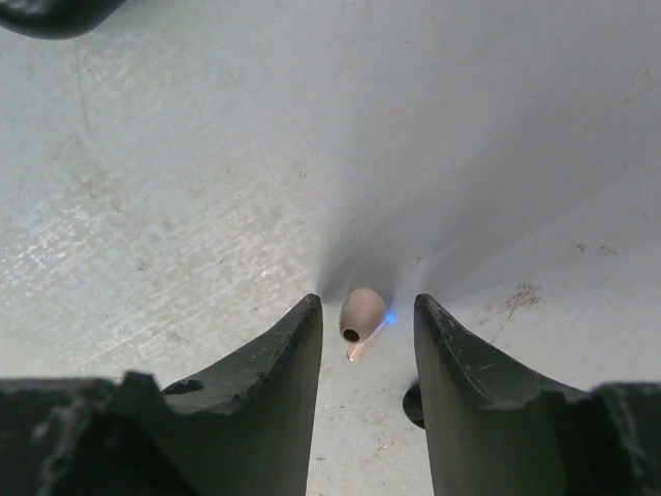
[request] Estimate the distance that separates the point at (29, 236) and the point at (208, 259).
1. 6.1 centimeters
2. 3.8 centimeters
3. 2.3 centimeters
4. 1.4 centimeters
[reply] 1
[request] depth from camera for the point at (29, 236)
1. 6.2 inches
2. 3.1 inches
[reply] 1
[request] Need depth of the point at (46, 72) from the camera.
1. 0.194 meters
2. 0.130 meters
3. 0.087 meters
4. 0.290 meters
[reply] 2
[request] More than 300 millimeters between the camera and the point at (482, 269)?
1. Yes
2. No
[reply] 2
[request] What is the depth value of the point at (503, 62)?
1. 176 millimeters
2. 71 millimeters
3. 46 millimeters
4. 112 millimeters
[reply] 4
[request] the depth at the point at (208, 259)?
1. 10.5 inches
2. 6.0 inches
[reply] 2
